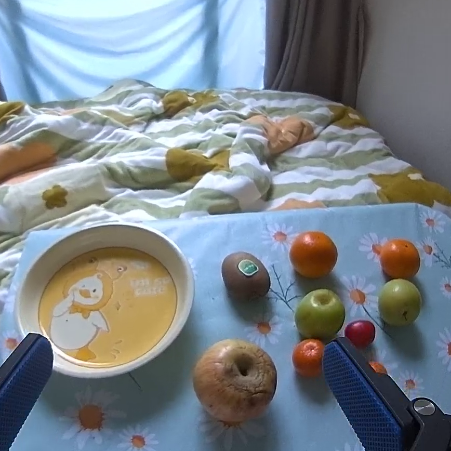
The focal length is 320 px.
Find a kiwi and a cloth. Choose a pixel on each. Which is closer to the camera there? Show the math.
Kiwi: at (244, 273), depth ≈ 33.6 cm
Cloth: at (302, 1), depth ≈ 100.6 cm
Comparison: 33.6 < 100.6
Closer: kiwi
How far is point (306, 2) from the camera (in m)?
1.012
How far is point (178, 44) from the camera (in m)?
1.307
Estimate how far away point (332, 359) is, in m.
0.104
